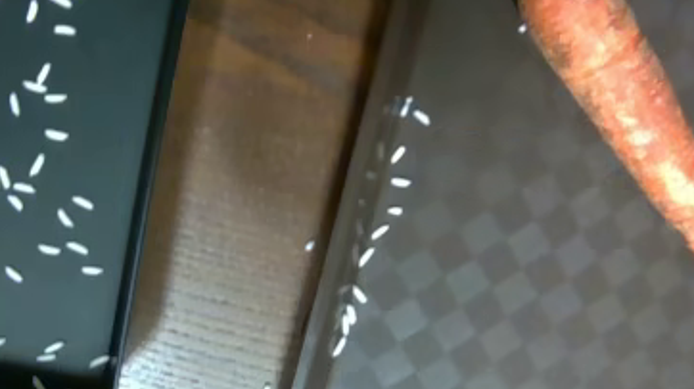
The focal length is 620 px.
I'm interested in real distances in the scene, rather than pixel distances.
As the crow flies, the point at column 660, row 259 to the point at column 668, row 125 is 0.053 meters.
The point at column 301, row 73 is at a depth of 0.206 meters.
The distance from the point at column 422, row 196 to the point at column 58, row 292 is 0.124 meters.
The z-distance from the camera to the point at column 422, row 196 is 0.213 meters.
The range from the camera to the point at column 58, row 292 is 0.195 meters.
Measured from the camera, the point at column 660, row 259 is 0.229 meters away.
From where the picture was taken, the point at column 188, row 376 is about 0.208 meters away.
